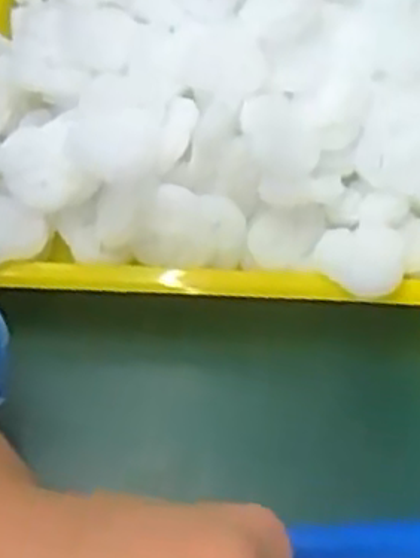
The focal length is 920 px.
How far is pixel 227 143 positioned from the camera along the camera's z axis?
14.88 inches

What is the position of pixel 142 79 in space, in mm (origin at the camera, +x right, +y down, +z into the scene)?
(-29, -85, 389)

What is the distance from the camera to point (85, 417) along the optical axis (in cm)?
39.0

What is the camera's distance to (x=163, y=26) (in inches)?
15.96

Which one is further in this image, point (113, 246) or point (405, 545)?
point (113, 246)

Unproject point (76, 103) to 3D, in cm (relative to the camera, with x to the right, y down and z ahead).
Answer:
(-5.8, -7.6, 40.0)

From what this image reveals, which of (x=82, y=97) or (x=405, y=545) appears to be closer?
(x=405, y=545)

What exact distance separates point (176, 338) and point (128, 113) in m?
0.094

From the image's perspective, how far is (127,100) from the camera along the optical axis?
0.383 meters

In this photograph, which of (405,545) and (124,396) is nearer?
(405,545)

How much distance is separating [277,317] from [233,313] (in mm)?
18

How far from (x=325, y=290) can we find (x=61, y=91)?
14.4 cm

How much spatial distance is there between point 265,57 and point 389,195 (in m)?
0.081

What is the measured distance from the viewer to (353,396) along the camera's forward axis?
37.7cm

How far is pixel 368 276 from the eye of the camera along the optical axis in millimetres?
365

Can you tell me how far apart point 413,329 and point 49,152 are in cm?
16.3

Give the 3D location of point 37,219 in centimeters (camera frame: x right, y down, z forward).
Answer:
(-6.9, -2.4, 37.6)

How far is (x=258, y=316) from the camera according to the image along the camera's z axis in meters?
0.375

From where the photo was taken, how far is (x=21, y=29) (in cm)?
42.6

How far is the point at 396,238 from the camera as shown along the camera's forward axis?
1.211ft

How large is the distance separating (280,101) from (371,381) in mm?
121
